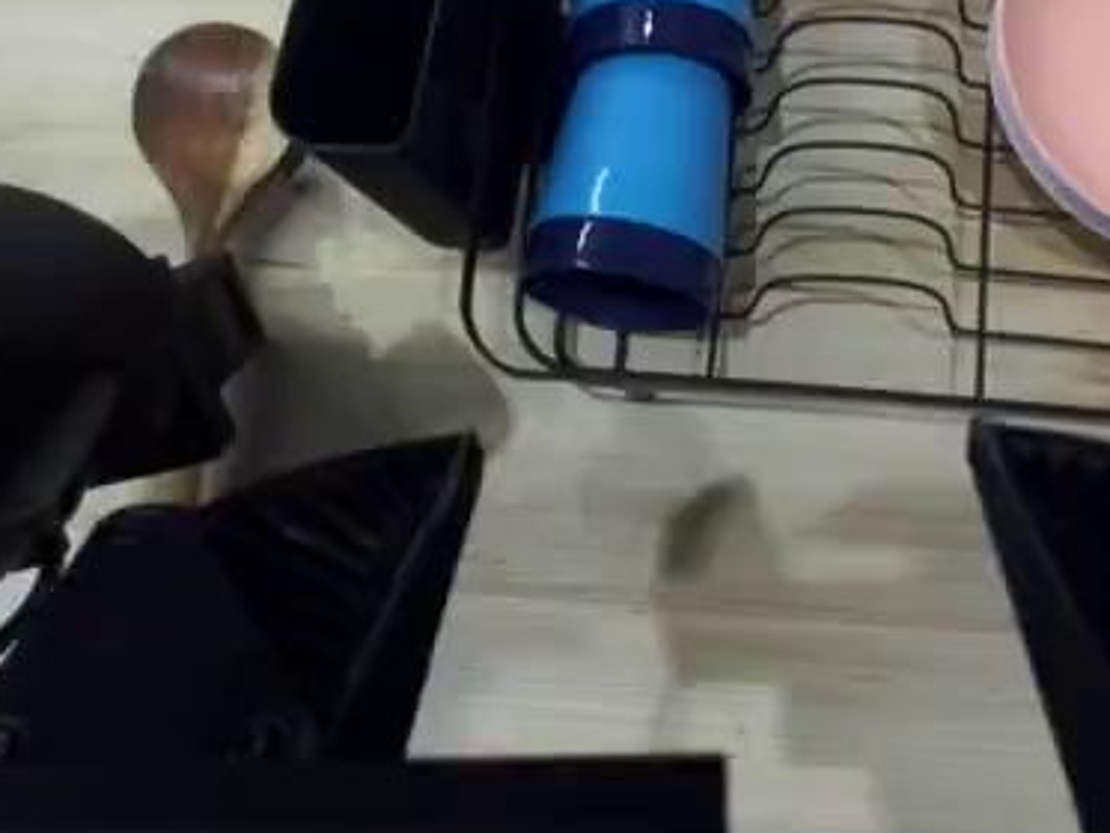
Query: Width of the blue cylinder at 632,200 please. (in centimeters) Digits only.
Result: 6.6
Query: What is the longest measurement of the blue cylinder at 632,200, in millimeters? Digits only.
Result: 111
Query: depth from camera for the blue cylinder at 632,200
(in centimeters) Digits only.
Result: 38.4
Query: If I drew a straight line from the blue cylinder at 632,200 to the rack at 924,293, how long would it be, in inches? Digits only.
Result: 5.9
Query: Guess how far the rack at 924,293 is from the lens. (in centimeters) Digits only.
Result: 46.9
